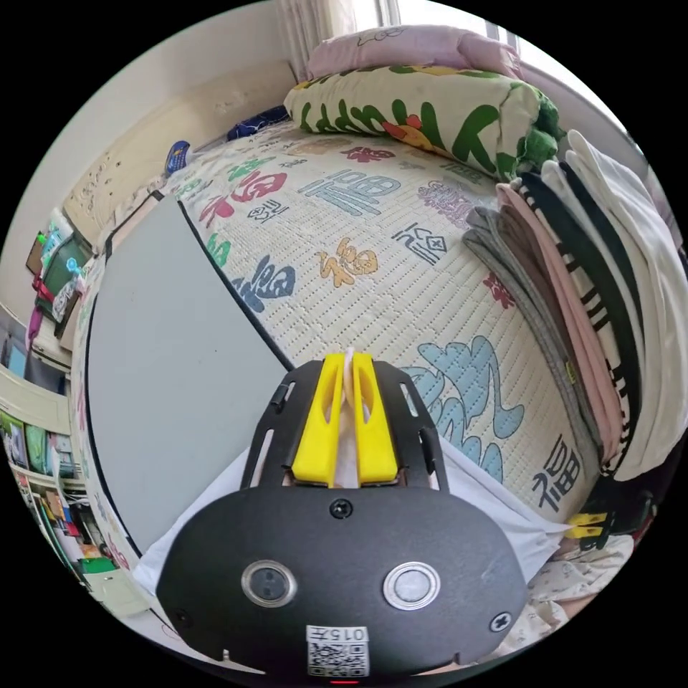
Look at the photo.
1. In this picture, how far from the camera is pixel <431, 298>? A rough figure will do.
27 cm
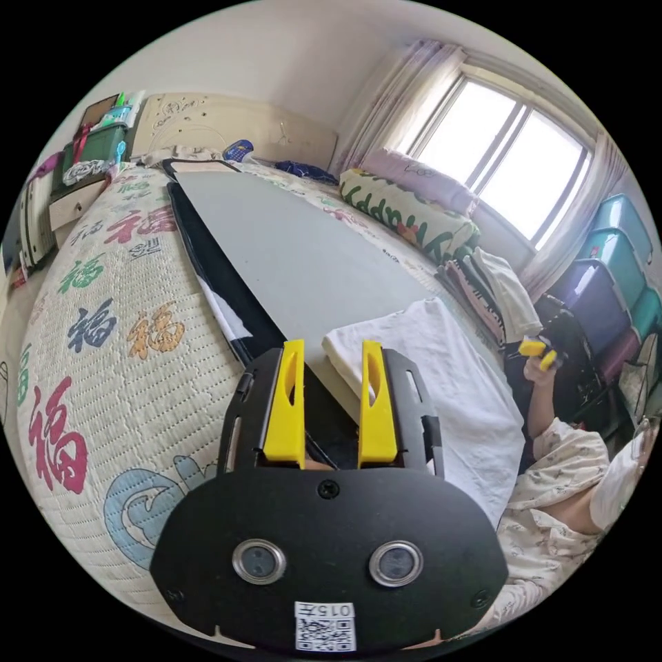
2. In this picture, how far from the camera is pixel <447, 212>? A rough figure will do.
116 cm
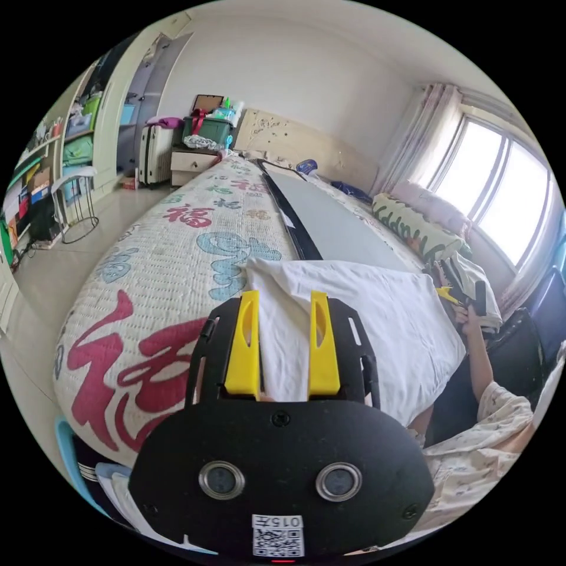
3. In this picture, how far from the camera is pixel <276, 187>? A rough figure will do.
99 cm
